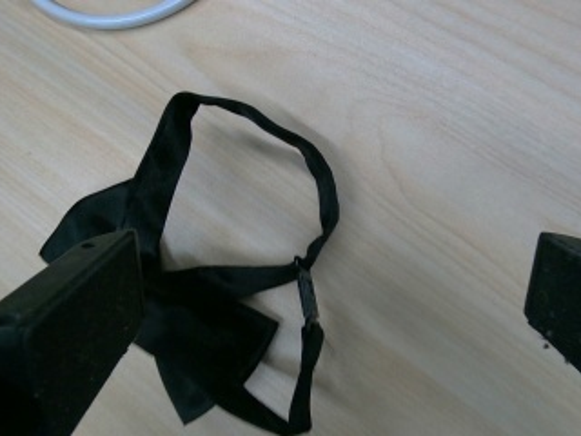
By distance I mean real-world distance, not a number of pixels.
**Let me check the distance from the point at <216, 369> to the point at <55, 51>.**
15.9 centimeters or so.

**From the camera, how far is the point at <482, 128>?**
14.5 centimeters or so.

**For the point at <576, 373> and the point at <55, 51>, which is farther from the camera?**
That's the point at <55, 51>.

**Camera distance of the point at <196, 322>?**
The camera is 14.7 centimeters from the point at <196, 322>.

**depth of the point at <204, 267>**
14.8 centimeters.

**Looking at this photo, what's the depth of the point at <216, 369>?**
Roughly 14.4 centimeters from the viewpoint.

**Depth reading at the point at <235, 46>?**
It's roughly 16.5 centimeters from the lens.

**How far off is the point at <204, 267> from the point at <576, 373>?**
Looks like 13.8 centimeters.

